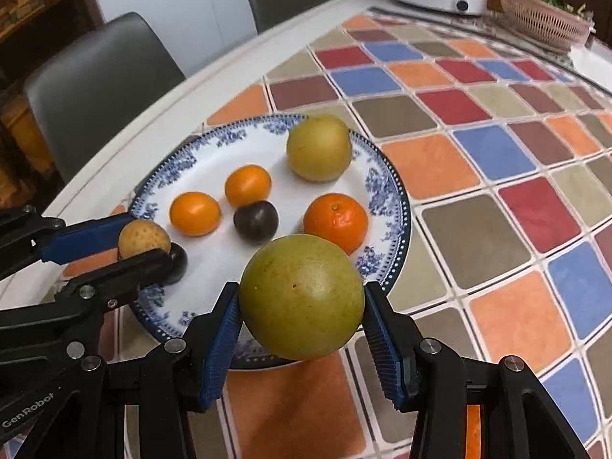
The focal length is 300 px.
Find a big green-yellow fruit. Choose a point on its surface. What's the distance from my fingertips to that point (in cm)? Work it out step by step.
Where the fingertips would meet: pixel (304, 291), depth ≈ 12.9 cm
Big green-yellow fruit: pixel (301, 300), depth ≈ 9.2 cm
Ahead = object depth − fingertip depth = 9.2 − 12.9 = -3.7 cm
Right of the fingertips ≈ -0.1 cm
Down from the fingertips ≈ -0.8 cm
Straight-line distance = √(ahead² + right² + down²) = √((-3.7)² + (-0.1)² + (-0.8)²) = 3.8 cm
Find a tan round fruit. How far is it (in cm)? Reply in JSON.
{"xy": [140, 237], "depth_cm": 13.1}
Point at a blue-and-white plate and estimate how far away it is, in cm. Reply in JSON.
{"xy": [201, 166], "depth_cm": 25.3}
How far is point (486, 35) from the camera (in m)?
0.42
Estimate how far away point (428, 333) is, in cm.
15.2
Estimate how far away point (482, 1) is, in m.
0.45
